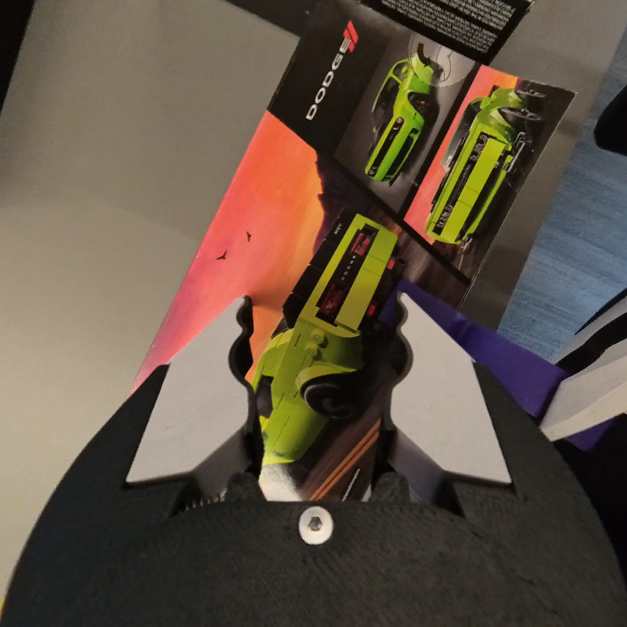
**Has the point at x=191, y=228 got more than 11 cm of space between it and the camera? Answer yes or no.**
yes

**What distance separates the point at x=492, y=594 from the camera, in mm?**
~40 mm

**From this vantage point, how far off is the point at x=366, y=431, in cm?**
~15.8 cm

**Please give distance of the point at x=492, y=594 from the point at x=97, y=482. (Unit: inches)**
~2.9 in

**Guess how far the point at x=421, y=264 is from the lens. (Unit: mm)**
~158 mm

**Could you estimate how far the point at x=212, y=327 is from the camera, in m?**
~0.109 m

